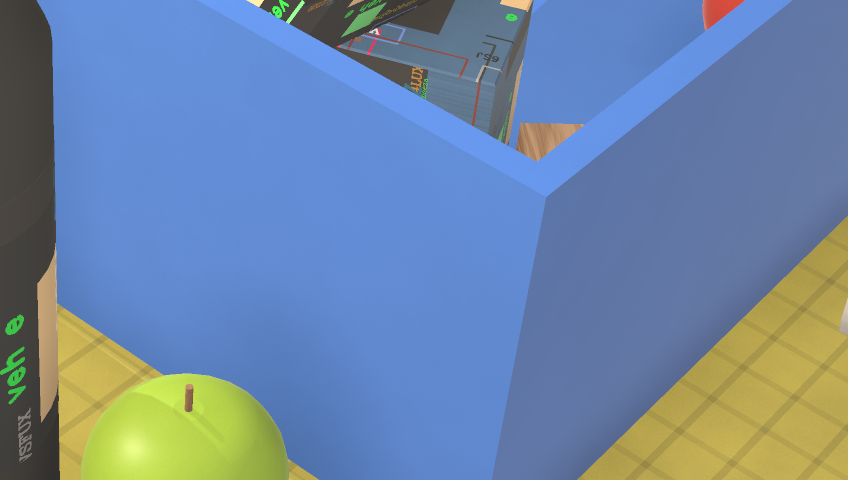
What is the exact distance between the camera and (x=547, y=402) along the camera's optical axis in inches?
25.41

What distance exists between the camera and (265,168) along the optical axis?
63.3 cm

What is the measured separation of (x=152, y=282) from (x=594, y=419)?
16.3cm

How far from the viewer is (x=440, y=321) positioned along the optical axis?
2.019ft

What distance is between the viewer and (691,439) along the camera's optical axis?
0.733m

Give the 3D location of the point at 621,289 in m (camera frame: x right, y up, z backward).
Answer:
(0.065, -0.016, -0.651)

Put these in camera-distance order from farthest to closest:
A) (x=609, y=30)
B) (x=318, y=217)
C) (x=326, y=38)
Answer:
(x=609, y=30)
(x=326, y=38)
(x=318, y=217)

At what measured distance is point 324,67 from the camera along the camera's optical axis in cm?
59.5

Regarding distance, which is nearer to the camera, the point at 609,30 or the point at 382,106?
the point at 382,106

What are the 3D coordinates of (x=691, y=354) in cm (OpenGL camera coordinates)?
(10.1, -4.3, -75.3)

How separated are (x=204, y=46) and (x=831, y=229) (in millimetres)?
322

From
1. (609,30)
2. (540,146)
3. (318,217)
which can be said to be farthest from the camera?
(609,30)

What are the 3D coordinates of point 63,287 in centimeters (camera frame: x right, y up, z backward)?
(-13.4, -1.8, -74.3)

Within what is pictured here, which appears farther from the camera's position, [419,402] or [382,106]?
[419,402]

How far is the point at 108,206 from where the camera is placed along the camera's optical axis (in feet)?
2.292

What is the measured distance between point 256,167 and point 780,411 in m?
0.236

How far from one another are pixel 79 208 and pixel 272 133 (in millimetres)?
118

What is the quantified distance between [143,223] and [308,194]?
0.089 m

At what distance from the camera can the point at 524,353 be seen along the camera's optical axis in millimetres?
606

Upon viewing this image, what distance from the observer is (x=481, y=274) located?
59.3 centimetres

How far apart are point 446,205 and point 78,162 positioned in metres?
0.169

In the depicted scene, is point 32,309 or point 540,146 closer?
point 32,309

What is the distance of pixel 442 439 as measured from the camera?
25.33 inches
